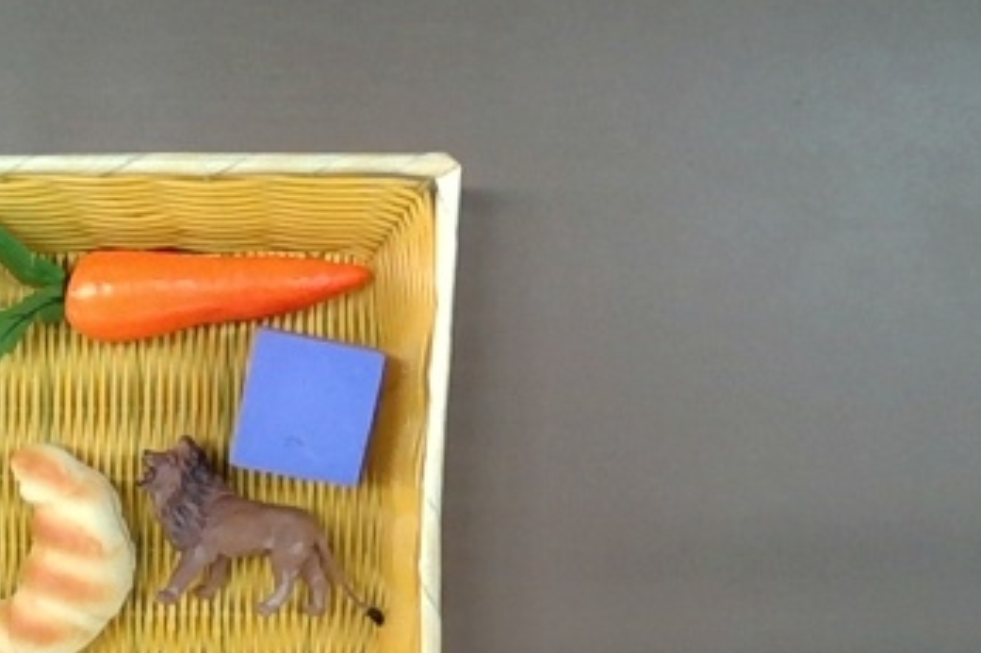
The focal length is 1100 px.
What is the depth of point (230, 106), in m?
0.534
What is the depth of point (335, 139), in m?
0.537
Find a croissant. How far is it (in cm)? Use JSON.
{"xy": [72, 589], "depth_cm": 52.3}
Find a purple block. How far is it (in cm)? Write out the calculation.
Location: (312, 385)
Edge pixels: (294, 472), (321, 339)
Size in the image = √((321 − 294)² + (472 − 339)²) = 136 px
Actual size ≈ 6.1 cm
Depth = focal length × actual size ÷ size in the image = 1100 × 6.1 ÷ 136 = 49.3 cm
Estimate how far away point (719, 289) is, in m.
0.552
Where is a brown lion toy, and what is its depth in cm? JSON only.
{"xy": [219, 527], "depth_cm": 52.8}
